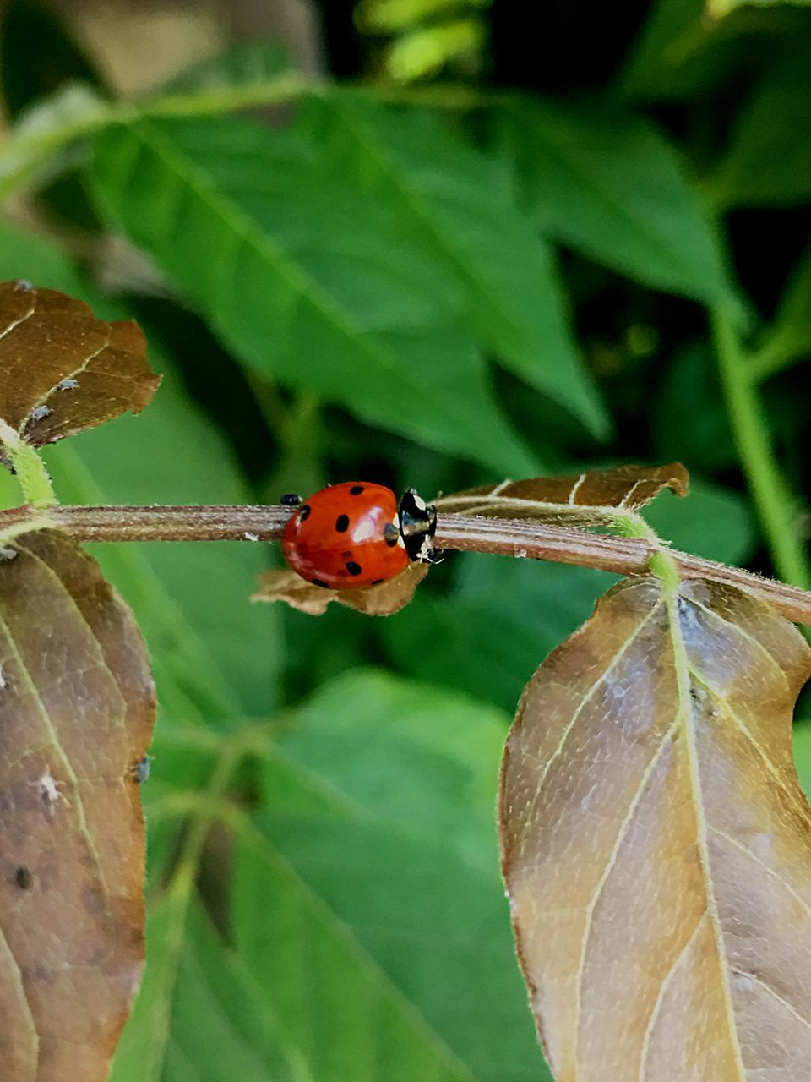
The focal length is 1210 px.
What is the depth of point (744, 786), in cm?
4.6
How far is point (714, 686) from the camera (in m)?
0.047
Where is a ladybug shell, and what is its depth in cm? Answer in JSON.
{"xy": [346, 537], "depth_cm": 5.4}
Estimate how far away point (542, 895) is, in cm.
4.4
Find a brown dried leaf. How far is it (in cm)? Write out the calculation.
Location: (570, 494)
Edge pixels: (438, 510), (689, 479)
Apparent size = √((689 - 438)² + (510 - 479)²) = 253 px
Actual size ≈ 1.1 cm
Depth = focal length · actual size / apparent size = 1210 · 1.1 / 253 = 5.3 cm
